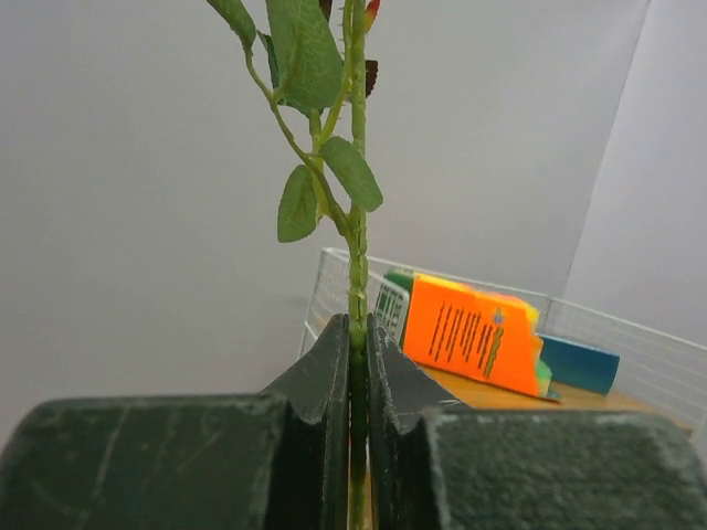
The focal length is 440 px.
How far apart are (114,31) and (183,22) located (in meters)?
0.059

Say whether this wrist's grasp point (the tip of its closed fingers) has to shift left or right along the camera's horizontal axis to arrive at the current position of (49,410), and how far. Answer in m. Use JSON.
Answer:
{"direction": "left", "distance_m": 0.023}

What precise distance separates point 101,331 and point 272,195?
211 mm

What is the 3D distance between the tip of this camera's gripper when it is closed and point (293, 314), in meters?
0.346

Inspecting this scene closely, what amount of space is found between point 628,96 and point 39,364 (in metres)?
0.764

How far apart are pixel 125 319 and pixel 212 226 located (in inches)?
4.83

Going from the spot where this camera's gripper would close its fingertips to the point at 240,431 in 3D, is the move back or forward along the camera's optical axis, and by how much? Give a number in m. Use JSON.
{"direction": "back", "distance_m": 0.117}

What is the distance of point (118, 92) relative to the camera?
0.382 meters

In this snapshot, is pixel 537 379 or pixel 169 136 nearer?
pixel 537 379

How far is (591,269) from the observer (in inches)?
23.22

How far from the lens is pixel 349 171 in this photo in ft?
0.390

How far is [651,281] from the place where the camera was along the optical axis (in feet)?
1.677

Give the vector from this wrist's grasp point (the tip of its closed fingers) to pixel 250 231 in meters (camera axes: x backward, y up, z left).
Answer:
(-0.300, 0.060, 0.115)

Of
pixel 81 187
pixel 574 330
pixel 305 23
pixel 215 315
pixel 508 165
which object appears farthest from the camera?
pixel 508 165

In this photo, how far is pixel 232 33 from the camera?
0.406 metres

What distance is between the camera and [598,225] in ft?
1.948

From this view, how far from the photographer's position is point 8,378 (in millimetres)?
389

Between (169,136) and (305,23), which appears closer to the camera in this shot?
(305,23)

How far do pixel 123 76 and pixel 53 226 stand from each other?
0.147 m

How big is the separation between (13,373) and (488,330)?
0.421m

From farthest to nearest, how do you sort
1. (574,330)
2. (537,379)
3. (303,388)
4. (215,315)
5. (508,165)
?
(508,165), (574,330), (215,315), (537,379), (303,388)

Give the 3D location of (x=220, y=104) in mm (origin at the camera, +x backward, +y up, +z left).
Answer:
(-414, 161, 136)

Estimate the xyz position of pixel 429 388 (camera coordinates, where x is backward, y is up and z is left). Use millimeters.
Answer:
(-87, -23, -13)

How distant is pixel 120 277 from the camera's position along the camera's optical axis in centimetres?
41.1

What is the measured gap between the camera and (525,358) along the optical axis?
0.338m

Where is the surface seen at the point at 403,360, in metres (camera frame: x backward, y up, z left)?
(-0.102, -0.021, -0.010)

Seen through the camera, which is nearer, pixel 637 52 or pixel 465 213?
pixel 465 213
